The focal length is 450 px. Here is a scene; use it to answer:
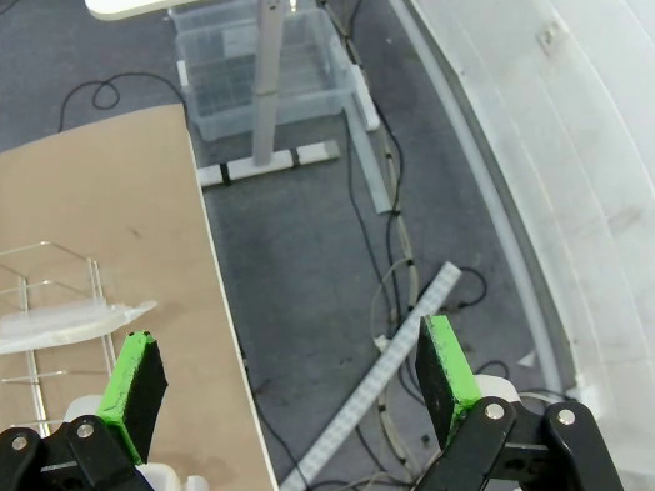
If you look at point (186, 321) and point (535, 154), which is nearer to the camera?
point (186, 321)

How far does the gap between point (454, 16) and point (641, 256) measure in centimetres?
103.1

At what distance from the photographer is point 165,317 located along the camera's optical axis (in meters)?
0.415

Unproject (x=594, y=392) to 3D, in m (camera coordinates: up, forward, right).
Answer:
(-0.474, 1.237, 0.863)

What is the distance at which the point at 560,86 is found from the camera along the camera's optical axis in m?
1.091

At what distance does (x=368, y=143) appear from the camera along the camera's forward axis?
1500 millimetres

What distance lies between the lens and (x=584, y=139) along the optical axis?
1073mm

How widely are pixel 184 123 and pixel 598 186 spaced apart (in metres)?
1.074

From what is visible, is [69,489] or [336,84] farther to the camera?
[336,84]

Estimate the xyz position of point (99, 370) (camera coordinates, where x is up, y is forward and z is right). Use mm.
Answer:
(-123, 392, -219)

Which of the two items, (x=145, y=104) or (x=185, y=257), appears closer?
(x=185, y=257)

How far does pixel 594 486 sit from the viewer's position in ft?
0.226

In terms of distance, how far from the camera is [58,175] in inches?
17.10

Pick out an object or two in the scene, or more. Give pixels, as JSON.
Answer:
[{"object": "lid", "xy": [25, 332]}]

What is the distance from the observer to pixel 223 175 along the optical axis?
55.09 inches

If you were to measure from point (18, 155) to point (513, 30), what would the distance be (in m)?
1.315

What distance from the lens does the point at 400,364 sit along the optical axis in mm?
1327

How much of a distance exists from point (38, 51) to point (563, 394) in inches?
90.65
